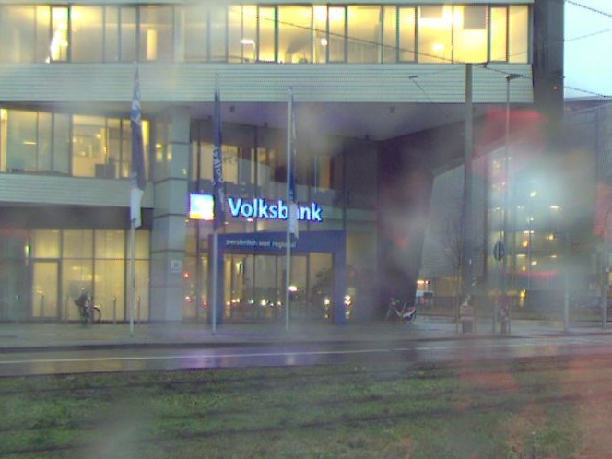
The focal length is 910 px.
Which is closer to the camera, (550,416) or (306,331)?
(550,416)

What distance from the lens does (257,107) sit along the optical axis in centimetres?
3750

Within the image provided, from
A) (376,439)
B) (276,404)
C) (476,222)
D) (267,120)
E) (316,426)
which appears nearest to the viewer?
(376,439)

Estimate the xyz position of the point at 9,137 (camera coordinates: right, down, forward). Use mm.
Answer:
(-11674, -3459, 36325)

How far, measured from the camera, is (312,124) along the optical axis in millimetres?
41239

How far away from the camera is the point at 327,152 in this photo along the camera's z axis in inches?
1865

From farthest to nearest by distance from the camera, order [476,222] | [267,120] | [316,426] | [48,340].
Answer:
1. [476,222]
2. [267,120]
3. [48,340]
4. [316,426]

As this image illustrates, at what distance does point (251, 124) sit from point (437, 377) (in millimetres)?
27778

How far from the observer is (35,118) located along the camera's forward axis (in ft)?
120

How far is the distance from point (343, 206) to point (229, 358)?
88.0 ft

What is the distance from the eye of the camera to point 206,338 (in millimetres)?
22113

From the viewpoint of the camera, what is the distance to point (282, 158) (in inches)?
1067

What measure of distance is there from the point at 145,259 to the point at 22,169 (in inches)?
236

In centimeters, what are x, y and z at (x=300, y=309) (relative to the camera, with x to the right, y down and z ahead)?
(-22, 346, 4099)

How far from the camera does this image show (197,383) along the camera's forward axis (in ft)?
42.9

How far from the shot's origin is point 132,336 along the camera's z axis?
2092 cm

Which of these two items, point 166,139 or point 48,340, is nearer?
point 48,340

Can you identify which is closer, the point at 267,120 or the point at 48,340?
the point at 48,340

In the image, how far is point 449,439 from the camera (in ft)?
25.6

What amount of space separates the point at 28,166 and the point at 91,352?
19.6 m

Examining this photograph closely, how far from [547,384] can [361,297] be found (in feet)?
100

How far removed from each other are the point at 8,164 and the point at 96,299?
636cm

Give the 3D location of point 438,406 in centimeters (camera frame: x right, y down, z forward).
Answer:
(155, 200, 1054)
